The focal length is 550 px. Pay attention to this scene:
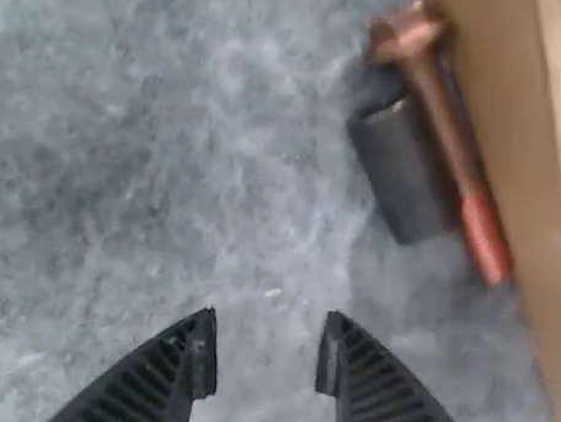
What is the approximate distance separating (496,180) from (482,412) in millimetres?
70

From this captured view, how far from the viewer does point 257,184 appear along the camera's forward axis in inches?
5.74

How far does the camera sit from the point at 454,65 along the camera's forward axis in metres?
0.142

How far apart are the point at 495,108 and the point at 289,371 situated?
0.278 ft

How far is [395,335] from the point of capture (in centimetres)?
15.5

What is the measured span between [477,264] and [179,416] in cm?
9.3

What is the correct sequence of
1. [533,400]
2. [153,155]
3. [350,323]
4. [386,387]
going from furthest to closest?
[533,400]
[153,155]
[350,323]
[386,387]

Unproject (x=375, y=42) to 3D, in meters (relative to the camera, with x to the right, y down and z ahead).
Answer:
(0.024, -0.042, 0.142)

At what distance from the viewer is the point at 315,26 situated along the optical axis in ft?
0.483

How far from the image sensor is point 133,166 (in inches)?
5.53

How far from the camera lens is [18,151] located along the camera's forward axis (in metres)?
0.137

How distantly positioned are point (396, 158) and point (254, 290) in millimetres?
51

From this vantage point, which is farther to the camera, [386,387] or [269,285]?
[269,285]

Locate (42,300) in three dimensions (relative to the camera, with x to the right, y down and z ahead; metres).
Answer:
(-0.061, 0.023, 0.139)

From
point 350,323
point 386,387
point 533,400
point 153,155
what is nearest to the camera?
point 386,387

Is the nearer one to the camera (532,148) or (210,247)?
(532,148)

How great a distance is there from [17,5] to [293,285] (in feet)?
0.322

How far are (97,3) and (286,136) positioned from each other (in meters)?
0.057

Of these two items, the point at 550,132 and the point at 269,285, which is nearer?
the point at 550,132

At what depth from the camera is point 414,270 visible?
0.510 feet

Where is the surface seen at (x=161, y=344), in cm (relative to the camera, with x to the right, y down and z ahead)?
(-2.4, 2.7, 10.9)

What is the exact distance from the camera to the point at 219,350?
14.6 centimetres

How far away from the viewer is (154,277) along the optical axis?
0.468ft
